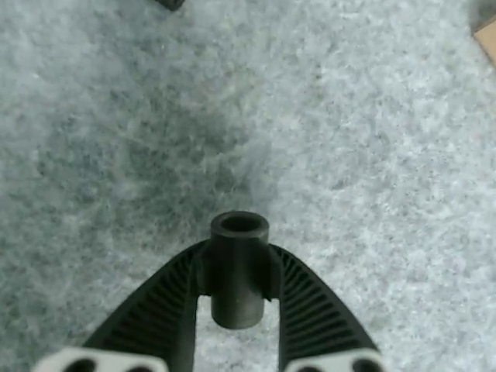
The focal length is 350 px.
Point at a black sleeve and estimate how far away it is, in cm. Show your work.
Location: (238, 279)
Opposite edges: (239, 211), (239, 328)
Size in the image = 328 - 211 = 117 px
Actual size ≈ 3.8 cm
Distance = focal length * actual size / size in the image = 350 * 3.8 / 117 = 11.4 cm
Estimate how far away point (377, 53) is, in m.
0.17
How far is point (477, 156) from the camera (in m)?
0.18
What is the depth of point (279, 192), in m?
0.15
